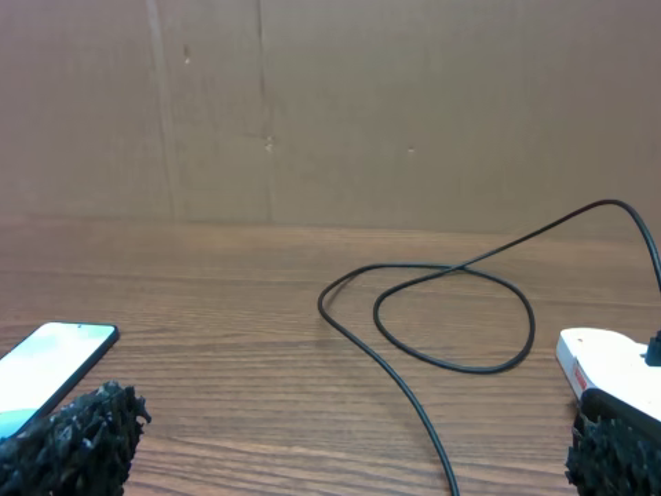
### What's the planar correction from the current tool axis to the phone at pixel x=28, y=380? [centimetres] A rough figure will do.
Aligning the claw with the phone at pixel x=28, y=380 in gripper coordinates takes 26 centimetres to the left and 17 centimetres down.

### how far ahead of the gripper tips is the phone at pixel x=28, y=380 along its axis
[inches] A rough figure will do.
8 inches more.

